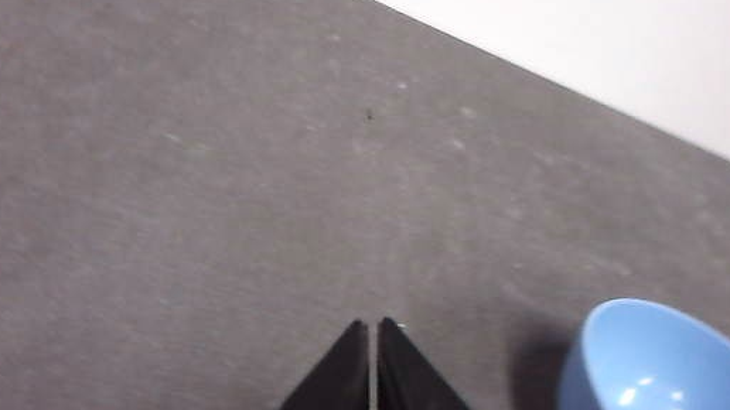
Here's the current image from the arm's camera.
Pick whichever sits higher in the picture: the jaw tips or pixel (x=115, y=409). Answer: In the picture, the jaw tips appear higher than pixel (x=115, y=409).
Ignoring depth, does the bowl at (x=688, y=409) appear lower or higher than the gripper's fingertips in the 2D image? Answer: The bowl at (x=688, y=409) is lower in the 2D image.
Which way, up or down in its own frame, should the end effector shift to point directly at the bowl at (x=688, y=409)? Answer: To aim directly at the bowl at (x=688, y=409), the end effector must shift, in its own frame, down.
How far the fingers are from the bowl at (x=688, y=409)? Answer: The bowl at (x=688, y=409) is located 0.26 metres from the end effector's fingertips.
